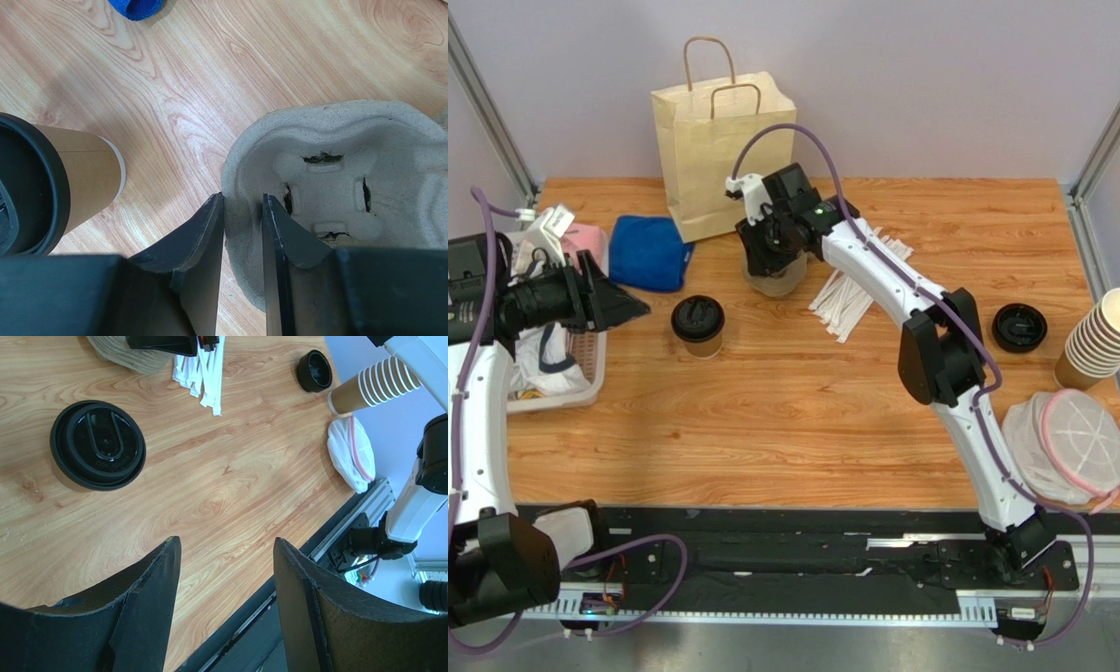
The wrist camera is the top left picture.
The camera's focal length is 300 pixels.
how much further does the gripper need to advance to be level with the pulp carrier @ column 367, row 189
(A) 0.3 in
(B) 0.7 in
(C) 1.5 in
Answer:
(B) 0.7 in
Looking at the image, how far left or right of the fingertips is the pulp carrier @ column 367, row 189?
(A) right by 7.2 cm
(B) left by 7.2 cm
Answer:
(A) right by 7.2 cm
